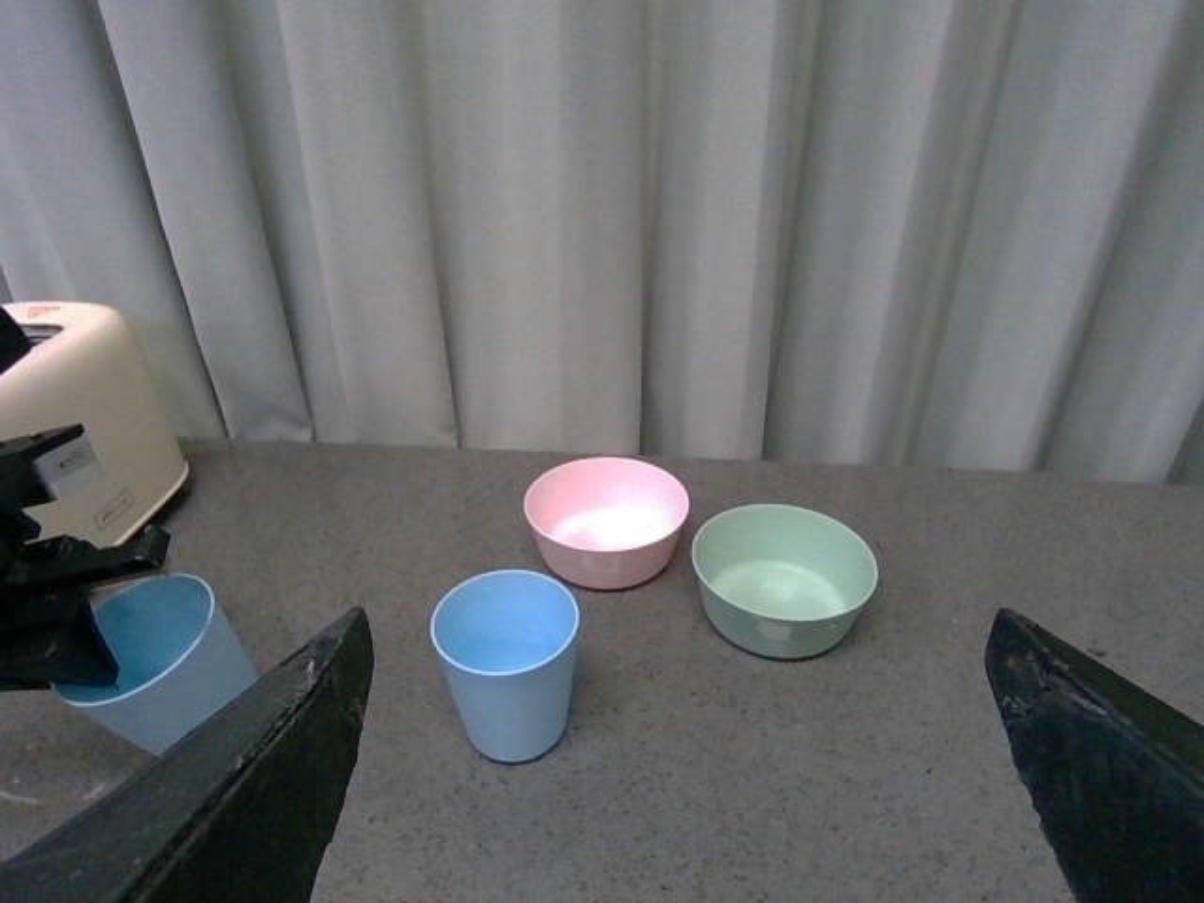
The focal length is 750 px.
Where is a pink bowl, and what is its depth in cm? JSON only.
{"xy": [604, 516], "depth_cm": 60.8}
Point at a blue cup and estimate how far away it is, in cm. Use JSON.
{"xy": [503, 629], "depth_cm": 43.9}
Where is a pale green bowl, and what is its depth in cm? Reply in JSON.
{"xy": [787, 578], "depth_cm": 54.0}
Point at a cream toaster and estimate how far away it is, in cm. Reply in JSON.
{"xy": [81, 371], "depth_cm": 52.6}
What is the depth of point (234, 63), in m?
0.57
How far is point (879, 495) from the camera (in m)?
0.64
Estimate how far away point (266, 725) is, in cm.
7.5
